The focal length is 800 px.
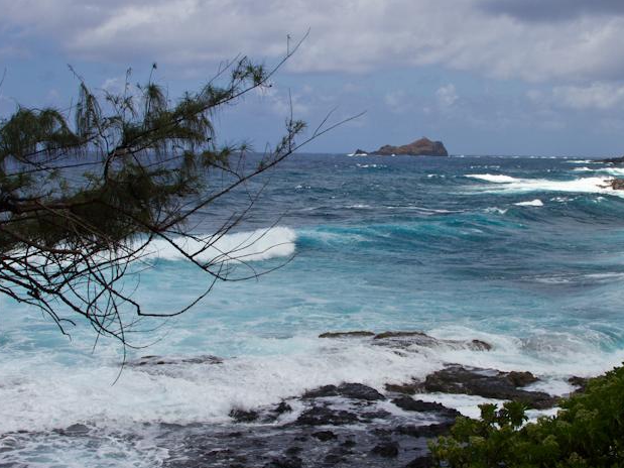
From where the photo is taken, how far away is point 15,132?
4676 mm

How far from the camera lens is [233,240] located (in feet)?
85.6

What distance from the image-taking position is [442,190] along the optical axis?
180 ft

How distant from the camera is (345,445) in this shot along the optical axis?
27.0ft

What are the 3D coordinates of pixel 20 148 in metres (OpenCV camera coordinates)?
(-1.65, -0.48, 4.69)

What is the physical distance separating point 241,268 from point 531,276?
742 centimetres

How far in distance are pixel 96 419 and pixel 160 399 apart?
838 millimetres

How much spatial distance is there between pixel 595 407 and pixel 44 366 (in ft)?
29.4

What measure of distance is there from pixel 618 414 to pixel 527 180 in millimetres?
69790

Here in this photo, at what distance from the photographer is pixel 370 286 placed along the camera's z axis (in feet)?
61.5

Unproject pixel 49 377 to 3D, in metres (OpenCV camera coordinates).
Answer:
(-3.40, 1.87, 10.74)

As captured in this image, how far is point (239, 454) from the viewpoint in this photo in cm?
809

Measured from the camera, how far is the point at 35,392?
1005 cm

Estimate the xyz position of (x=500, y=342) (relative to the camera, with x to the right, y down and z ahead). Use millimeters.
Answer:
(3058, 1760, 12791)

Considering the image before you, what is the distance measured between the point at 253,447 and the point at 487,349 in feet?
17.3

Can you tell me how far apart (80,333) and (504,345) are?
23.2ft

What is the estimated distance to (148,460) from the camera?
316 inches

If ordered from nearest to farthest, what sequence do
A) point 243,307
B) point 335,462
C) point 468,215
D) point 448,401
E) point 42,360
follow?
point 335,462, point 448,401, point 42,360, point 243,307, point 468,215

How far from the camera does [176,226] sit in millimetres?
4300

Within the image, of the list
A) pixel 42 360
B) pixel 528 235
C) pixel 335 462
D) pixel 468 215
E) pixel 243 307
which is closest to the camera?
pixel 335 462

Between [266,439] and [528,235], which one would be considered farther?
[528,235]

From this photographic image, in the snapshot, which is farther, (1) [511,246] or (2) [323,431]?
(1) [511,246]

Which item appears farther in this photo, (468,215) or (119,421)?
(468,215)
